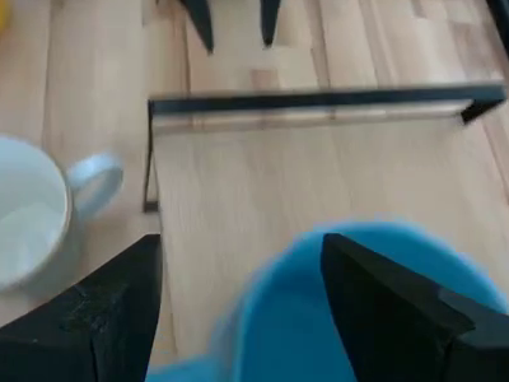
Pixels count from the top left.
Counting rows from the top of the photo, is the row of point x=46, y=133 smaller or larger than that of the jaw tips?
smaller
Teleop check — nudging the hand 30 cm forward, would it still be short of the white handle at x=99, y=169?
nope
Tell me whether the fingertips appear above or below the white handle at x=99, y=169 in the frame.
below
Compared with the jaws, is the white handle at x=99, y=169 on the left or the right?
left
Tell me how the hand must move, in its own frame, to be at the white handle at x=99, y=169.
left by 8.0 cm, then down by 3.1 cm, then forward by 15.2 cm
